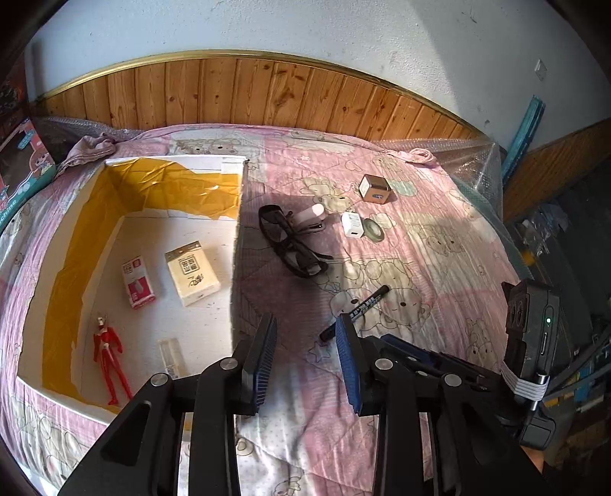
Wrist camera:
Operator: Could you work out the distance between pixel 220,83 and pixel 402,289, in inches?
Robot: 24.4
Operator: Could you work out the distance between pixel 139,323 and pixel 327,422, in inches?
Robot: 10.3
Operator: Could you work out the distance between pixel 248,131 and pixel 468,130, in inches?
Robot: 31.2
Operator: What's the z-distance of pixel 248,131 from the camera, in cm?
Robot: 54.7
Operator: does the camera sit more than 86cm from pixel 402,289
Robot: No
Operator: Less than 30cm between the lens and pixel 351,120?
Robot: No
